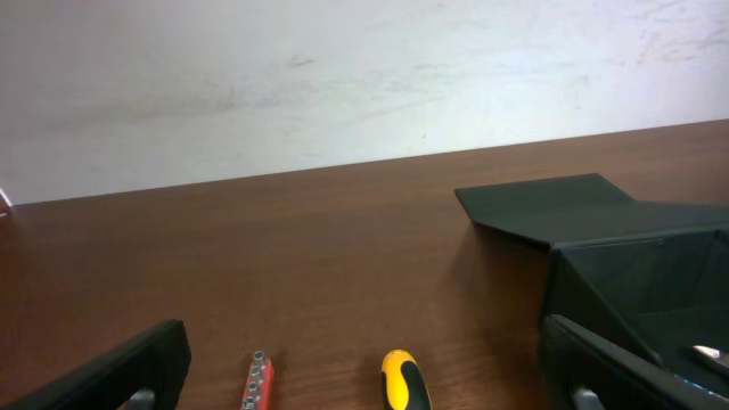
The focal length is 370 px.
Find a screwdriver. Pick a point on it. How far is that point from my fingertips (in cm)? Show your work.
Where the fingertips would meet: at (362, 336), depth: about 9.5 cm
Screwdriver: at (399, 368), depth: about 24.8 cm
Ahead = object depth - fingertip depth = 24.8 - 9.5 = 15.3 cm
Right of the fingertips: about 2.3 cm
Down from the fingertips: about 7.5 cm
Straight-line distance = sqrt(ahead^2 + right^2 + down^2) = sqrt(15.3^2 + 2.3^2 + 7.5^2) = 17.2 cm
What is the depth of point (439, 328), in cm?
31.4
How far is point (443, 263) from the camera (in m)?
0.388
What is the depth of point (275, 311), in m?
0.351
